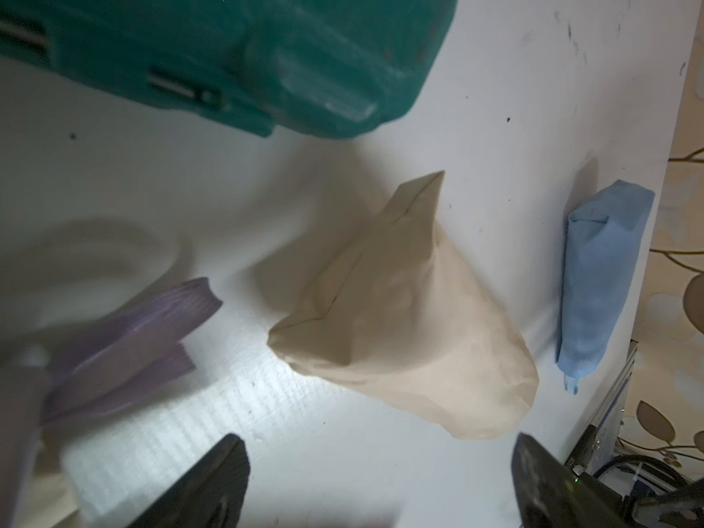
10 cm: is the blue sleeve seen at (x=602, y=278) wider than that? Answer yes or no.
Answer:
No
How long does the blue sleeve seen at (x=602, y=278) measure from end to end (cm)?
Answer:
Around 17.7 cm, longest side.
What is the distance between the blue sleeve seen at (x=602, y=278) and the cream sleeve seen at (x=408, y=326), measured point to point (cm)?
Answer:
Just about 23.0 cm.
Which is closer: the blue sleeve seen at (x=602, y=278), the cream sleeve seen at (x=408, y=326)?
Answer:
The cream sleeve, I think.
